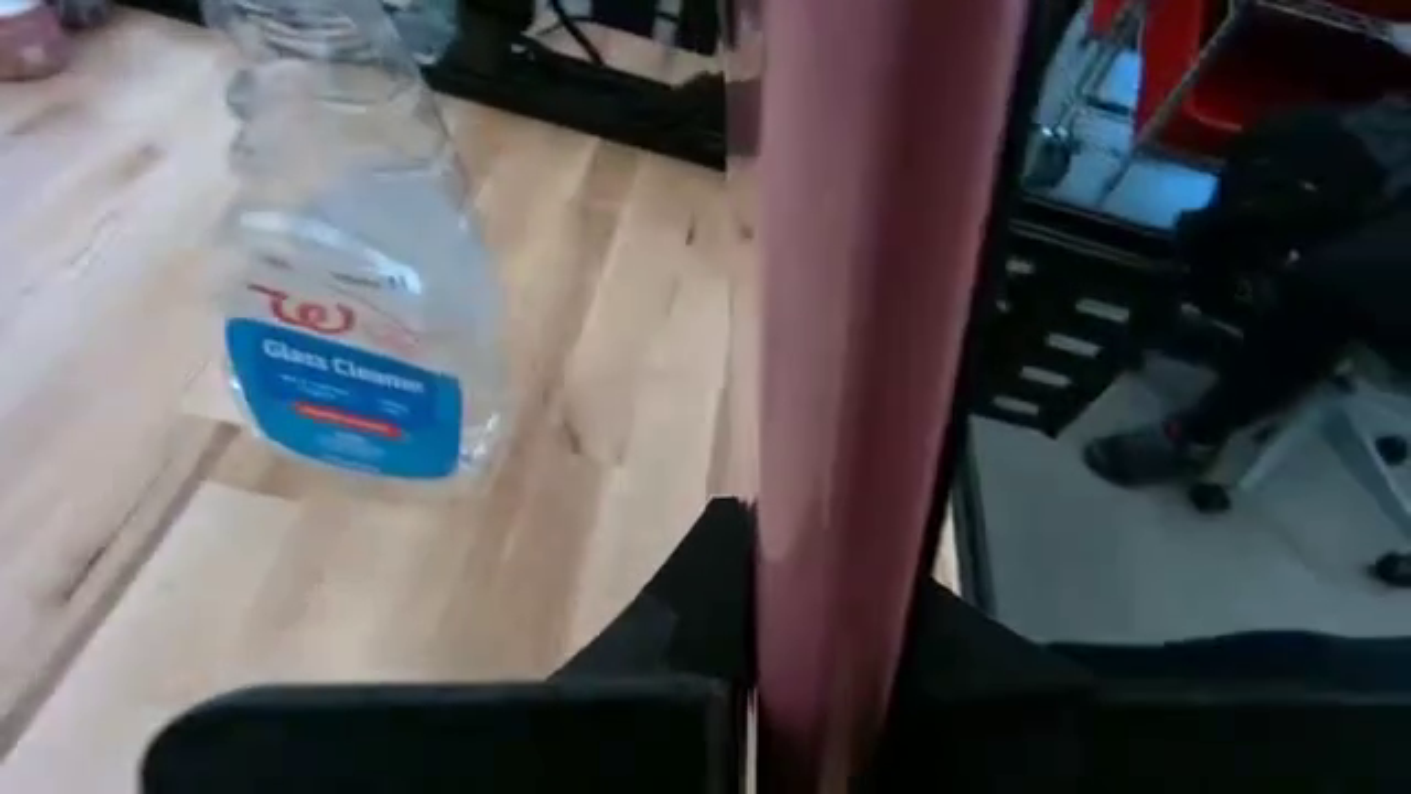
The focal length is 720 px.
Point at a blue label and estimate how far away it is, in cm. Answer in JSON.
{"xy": [349, 406], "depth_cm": 29.3}
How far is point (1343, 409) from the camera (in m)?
1.618
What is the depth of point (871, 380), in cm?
5.2
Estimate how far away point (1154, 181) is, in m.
1.934
